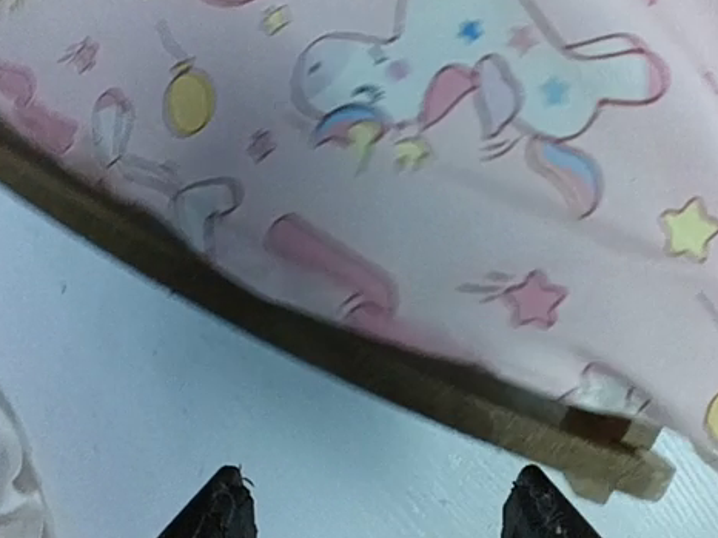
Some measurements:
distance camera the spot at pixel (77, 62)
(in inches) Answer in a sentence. The range from the camera to the spot at pixel (77, 62) is 4.7 inches.
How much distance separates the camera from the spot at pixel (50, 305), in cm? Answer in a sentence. Relative to the camera, the spot at pixel (50, 305) sits at a depth of 25.0 centimetres.
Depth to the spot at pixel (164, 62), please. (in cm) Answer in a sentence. The depth of the spot at pixel (164, 62) is 11.1 centimetres.
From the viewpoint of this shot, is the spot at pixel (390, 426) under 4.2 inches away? no
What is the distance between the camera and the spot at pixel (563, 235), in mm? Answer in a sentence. The camera is separated from the spot at pixel (563, 235) by 88 millimetres.
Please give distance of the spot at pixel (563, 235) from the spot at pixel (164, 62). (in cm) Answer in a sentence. The straight-line distance between the spot at pixel (563, 235) and the spot at pixel (164, 62) is 9.5 centimetres.
